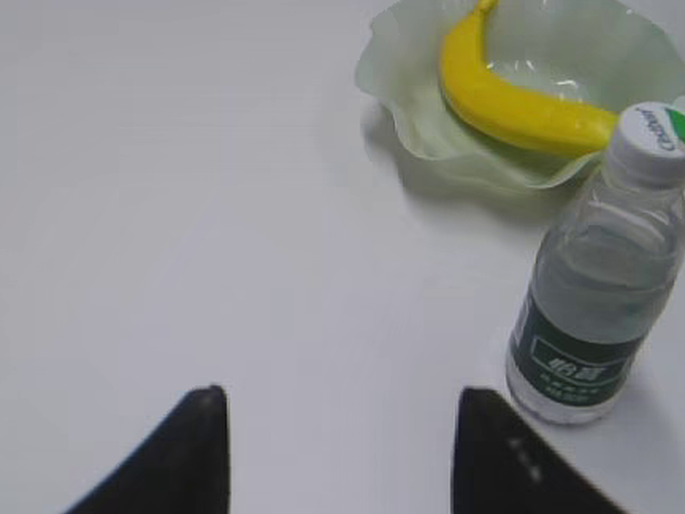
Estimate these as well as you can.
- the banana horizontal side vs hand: right
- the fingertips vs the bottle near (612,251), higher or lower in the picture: lower
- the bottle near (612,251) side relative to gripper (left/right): right
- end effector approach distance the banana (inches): 15.0
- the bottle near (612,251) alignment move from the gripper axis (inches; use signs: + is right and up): 4.2, -1.5
